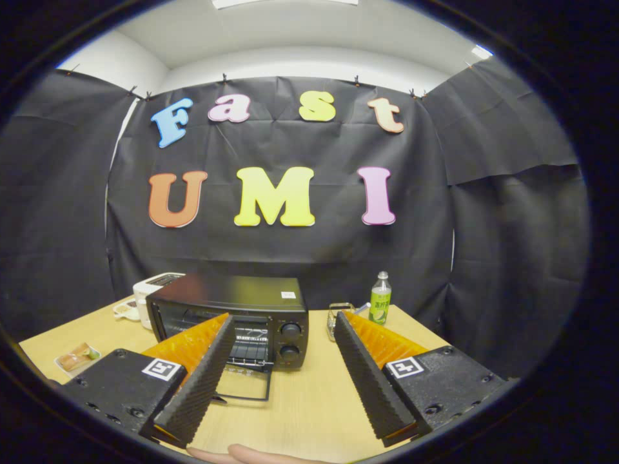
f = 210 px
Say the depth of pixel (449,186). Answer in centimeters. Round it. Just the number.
90
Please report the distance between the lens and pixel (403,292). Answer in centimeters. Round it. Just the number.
87
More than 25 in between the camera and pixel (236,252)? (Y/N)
Y.
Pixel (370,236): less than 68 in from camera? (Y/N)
Y.
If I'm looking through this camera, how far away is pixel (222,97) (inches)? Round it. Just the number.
34
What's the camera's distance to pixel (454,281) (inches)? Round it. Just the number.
33
